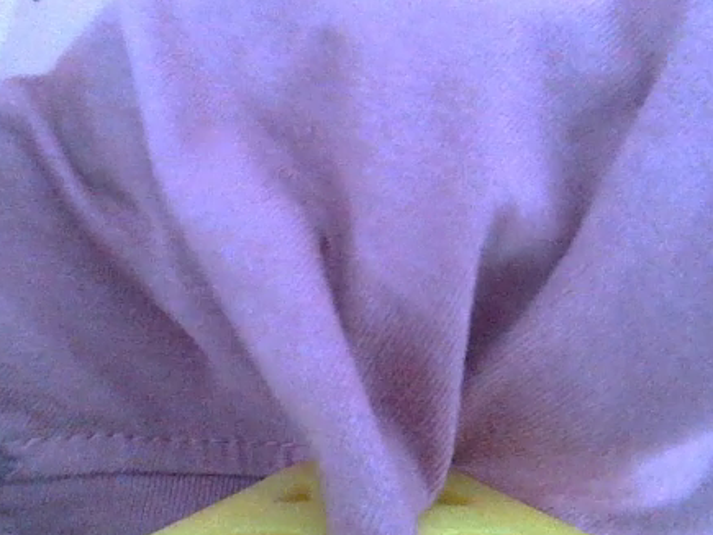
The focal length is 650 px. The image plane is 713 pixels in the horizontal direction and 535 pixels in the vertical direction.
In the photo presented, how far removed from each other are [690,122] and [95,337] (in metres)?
0.095

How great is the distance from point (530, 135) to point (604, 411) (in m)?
0.038

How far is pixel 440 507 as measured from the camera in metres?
0.077

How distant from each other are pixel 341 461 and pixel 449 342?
0.80 inches

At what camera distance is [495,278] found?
0.087 meters

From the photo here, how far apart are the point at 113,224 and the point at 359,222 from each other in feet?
0.142

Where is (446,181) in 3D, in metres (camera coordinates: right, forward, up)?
(0.011, 0.082, 0.011)

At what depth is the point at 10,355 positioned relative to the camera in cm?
10.6

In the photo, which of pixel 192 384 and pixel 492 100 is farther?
pixel 192 384

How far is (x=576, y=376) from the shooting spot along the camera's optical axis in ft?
0.276

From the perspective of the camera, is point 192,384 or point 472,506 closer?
point 472,506

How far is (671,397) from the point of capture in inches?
3.27

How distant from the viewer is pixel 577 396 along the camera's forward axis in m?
0.085

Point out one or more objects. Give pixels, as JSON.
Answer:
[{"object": "maroon-plum cloth", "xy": [510, 192]}]

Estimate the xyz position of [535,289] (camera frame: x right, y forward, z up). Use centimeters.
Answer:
(2.4, 8.8, -0.3)

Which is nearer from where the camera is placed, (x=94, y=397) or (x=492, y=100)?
(x=492, y=100)

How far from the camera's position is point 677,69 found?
83 millimetres

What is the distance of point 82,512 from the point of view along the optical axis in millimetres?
104
